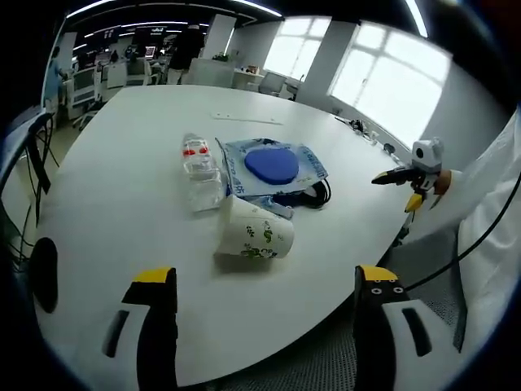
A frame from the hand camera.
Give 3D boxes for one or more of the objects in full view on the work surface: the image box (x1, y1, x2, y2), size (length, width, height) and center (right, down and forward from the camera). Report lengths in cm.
1. white paper cup: [216, 196, 294, 258]; [8.8, 4.2, 6.4]; [-0.6, 5.0, 19.8] cm

